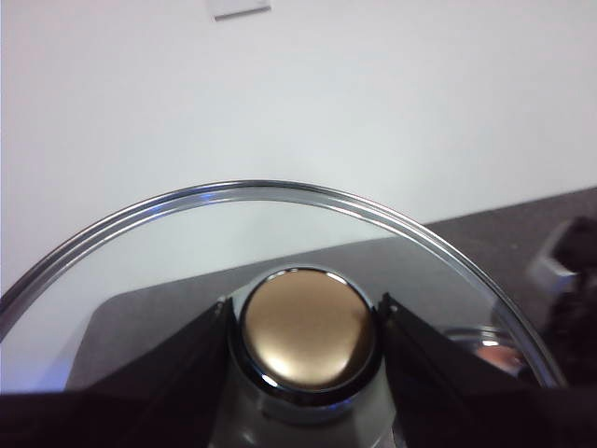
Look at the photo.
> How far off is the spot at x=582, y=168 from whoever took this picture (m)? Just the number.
0.909
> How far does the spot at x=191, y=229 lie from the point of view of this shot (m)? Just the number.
0.828
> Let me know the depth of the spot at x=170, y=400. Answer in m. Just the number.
0.082
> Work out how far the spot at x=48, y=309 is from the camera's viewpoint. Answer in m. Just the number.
0.865
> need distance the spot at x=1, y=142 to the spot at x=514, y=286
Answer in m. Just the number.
0.905
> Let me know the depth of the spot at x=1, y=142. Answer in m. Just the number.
0.703
